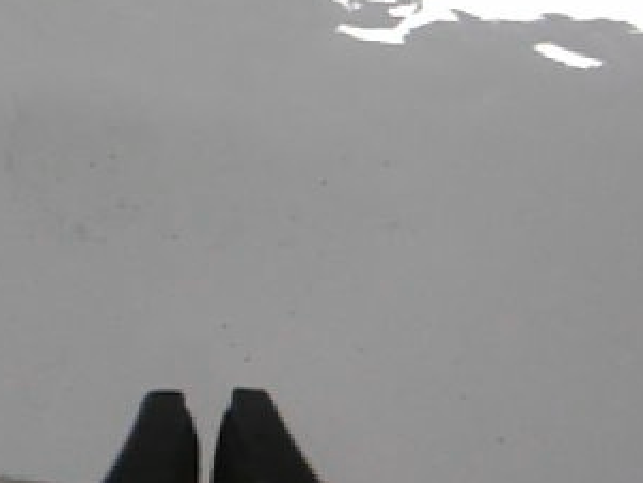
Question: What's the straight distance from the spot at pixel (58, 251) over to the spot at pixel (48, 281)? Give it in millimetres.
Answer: 5 mm

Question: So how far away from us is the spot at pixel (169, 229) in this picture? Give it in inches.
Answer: 7 in

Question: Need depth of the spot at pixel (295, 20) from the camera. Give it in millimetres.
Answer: 176 mm

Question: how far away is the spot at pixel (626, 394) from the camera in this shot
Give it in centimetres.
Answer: 17 cm

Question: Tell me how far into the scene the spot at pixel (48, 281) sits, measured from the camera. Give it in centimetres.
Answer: 17 cm

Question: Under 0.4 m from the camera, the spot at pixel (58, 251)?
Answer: yep

